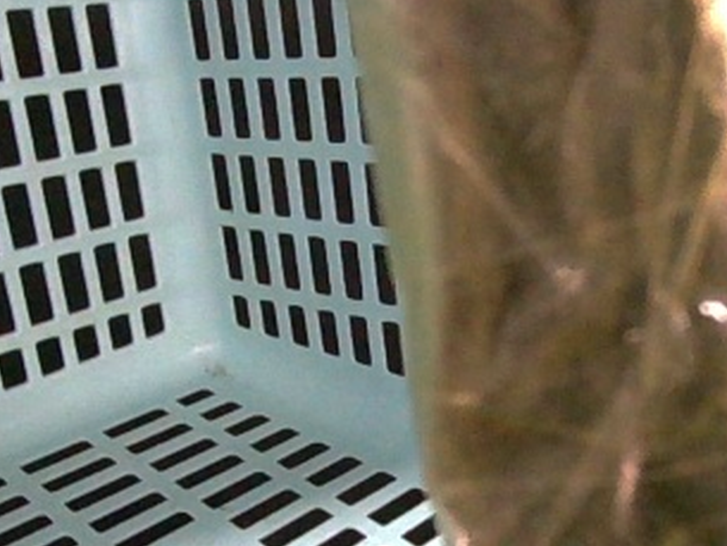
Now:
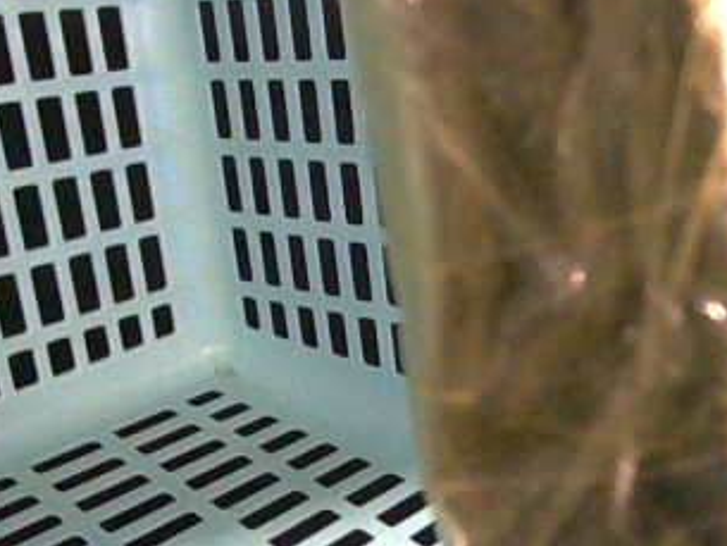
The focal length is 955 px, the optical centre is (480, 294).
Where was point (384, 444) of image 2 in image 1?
[377, 443]
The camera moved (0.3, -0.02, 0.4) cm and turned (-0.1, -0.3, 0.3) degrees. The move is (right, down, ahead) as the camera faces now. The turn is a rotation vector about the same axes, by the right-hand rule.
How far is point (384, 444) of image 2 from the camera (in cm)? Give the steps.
Match in image 1: (377, 443)
Lens distortion: small
Corrected for the turn = (377, 443) rotated by (0.1, 0.3, -0.3) degrees = (383, 442)
Parallax in y = 442 - 444 = -2 px, too small to triangulate
Estimated depth ≈ 33.1 cm
